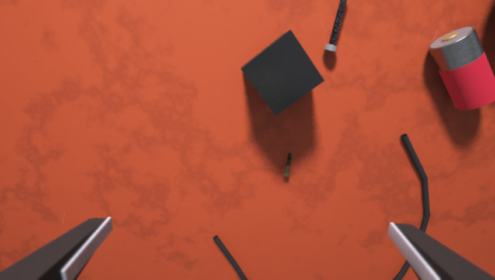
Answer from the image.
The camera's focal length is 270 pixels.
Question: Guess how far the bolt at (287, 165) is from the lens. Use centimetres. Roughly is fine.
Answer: About 22 cm

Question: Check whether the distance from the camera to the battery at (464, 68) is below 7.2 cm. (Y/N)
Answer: N

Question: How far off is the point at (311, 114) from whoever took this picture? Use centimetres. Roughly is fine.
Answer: About 21 cm

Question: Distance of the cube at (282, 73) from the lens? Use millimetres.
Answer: About 165 mm

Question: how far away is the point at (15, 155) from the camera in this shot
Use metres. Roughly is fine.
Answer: About 0.22 m

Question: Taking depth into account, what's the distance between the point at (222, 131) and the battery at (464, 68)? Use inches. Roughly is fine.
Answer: About 7 in

